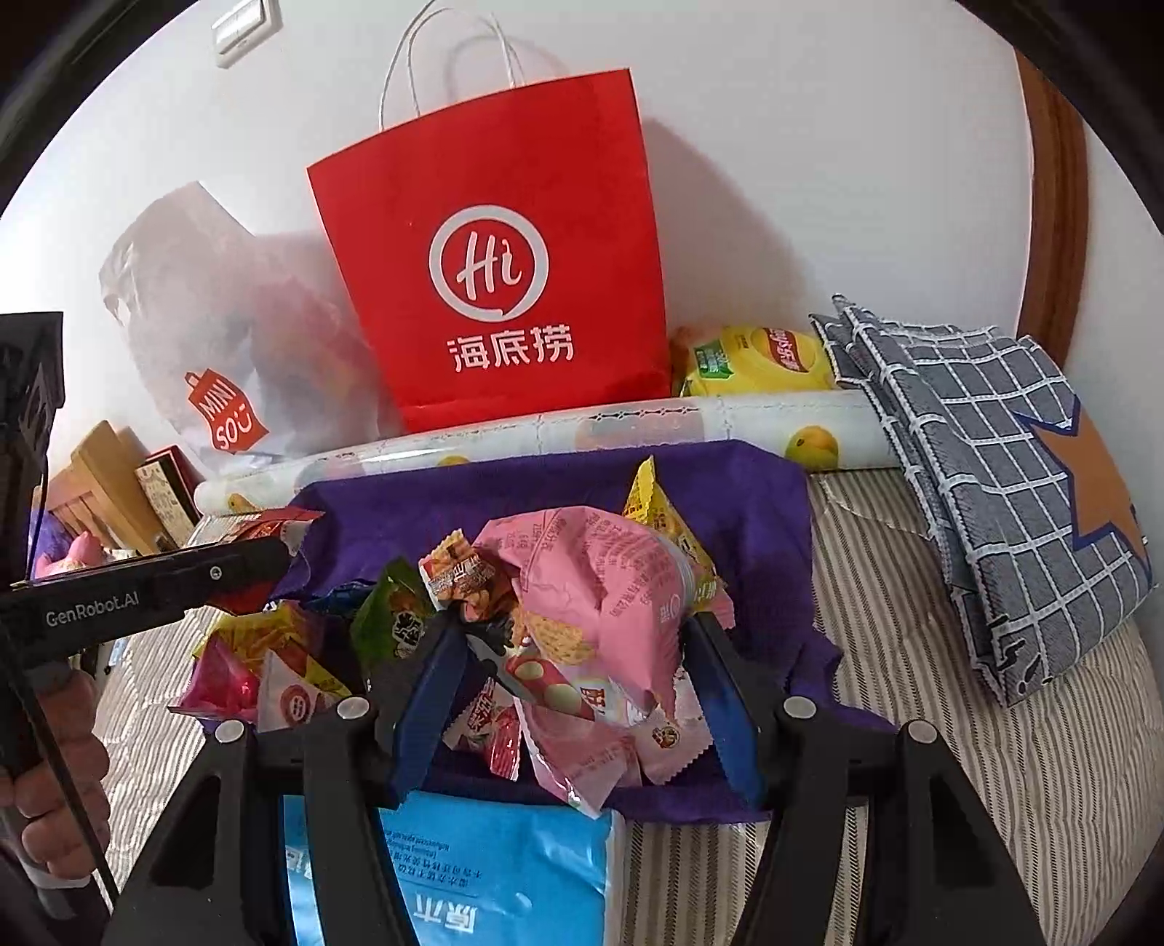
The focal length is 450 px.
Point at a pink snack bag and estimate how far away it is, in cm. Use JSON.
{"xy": [604, 589], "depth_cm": 10.0}
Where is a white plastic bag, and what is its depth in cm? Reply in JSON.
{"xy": [256, 369], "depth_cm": 28.8}
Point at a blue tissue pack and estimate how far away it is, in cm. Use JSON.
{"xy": [482, 872], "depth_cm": 10.0}
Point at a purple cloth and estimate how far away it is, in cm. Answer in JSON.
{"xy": [741, 497], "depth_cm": 24.9}
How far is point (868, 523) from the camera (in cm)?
25.0
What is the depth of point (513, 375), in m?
0.32
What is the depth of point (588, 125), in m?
0.19
